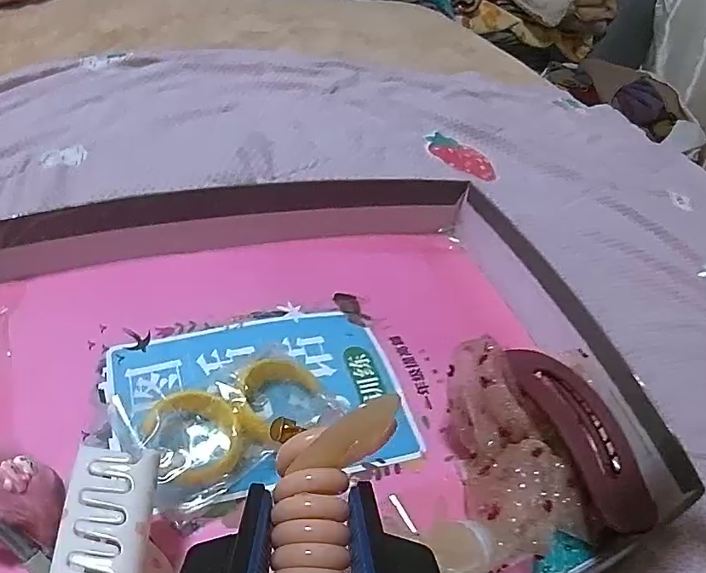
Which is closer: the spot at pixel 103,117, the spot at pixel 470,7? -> the spot at pixel 103,117
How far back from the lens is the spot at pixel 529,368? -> 22.6 cm
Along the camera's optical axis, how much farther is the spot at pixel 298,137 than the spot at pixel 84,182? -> 9.6 cm
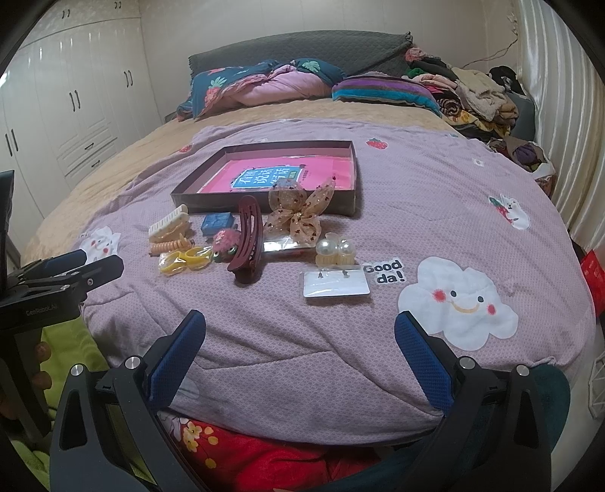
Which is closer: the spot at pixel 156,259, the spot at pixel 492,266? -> the spot at pixel 492,266
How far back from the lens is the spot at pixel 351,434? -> 17.9 cm
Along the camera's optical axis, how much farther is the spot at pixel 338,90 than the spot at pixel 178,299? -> 84.9 cm
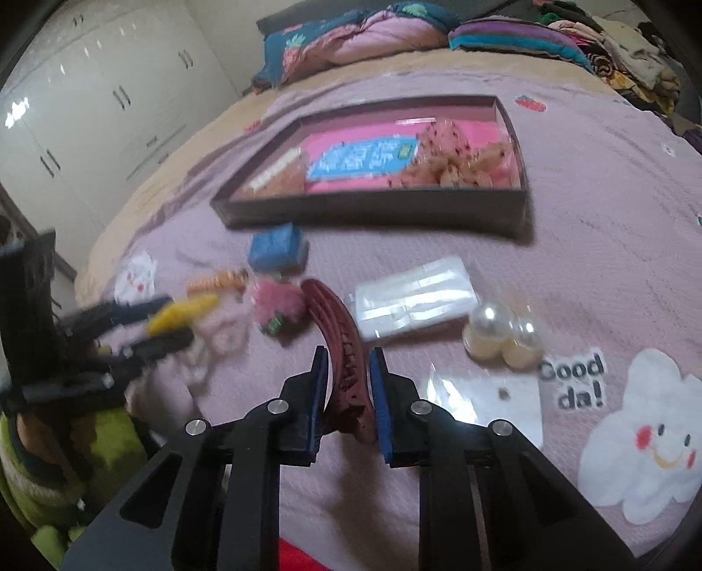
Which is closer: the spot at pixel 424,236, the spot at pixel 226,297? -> the spot at pixel 424,236
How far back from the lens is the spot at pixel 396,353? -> 14.6 cm
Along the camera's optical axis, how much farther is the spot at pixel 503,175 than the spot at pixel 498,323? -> 6.7 cm
